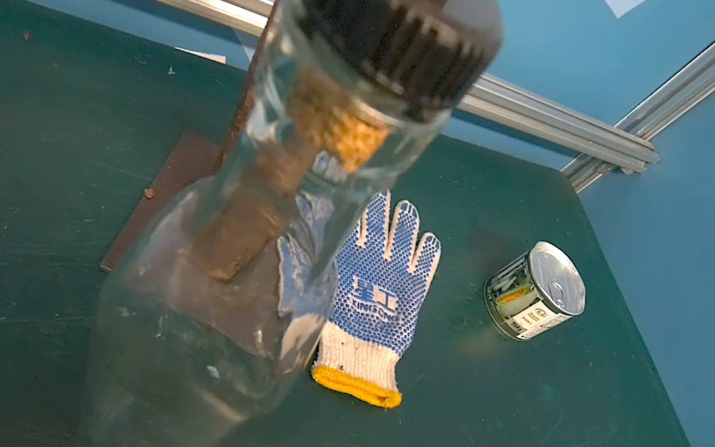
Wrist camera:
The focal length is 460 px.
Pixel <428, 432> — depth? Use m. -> Close to 0.346 m.
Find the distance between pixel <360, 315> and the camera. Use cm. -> Its depth is about 35.5 cm.
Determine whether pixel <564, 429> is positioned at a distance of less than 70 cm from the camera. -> yep
